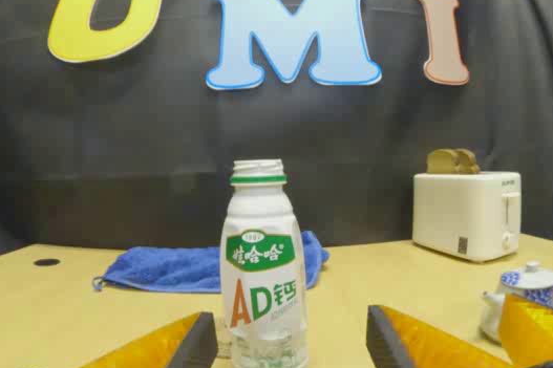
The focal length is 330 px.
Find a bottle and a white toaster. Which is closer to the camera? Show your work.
Bottle: pixel (262, 269), depth ≈ 21.3 cm
White toaster: pixel (467, 203), depth ≈ 49.4 cm
Comparison: 21.3 < 49.4
Answer: bottle
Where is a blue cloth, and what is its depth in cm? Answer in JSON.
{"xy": [160, 269], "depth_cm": 47.4}
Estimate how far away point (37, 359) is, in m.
0.206
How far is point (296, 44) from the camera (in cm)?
67.8
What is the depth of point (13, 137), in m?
0.614
